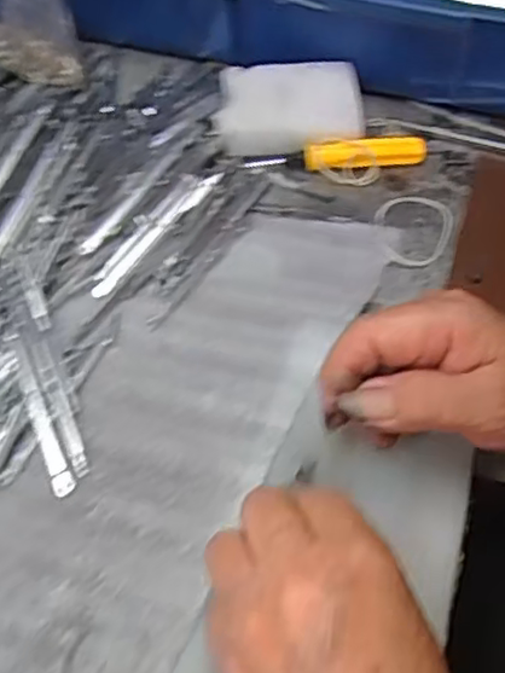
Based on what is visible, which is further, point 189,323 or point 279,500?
point 189,323

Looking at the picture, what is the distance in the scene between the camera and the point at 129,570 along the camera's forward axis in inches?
12.29

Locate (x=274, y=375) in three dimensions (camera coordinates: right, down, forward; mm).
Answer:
(11, 18, 350)

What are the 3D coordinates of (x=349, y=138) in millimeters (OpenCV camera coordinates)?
(56, -115, 433)

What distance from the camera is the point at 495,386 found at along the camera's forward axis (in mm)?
275

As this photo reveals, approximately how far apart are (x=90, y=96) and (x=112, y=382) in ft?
0.715

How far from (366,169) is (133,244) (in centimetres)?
14.2

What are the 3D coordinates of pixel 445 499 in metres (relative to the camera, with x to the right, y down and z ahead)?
(0.082, 0.069, 0.320)

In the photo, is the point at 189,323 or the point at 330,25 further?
the point at 330,25

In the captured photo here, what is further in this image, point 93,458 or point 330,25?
point 330,25

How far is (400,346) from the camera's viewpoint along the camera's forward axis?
280 mm

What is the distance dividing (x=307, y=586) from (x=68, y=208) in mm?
250

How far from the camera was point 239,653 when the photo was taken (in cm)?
24.1

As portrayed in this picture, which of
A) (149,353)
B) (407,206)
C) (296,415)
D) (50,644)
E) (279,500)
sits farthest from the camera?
(407,206)

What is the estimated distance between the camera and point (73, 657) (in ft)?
0.967

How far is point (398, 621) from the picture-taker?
0.232 metres

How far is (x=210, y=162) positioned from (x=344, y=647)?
0.971 feet

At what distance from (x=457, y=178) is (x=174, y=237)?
16.8 cm

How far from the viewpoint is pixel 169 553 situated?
1.029ft

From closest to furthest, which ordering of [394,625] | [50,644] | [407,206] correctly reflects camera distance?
[394,625], [50,644], [407,206]

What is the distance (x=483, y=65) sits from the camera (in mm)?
446

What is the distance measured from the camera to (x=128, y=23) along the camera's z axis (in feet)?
1.607

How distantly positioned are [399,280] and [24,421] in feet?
0.641
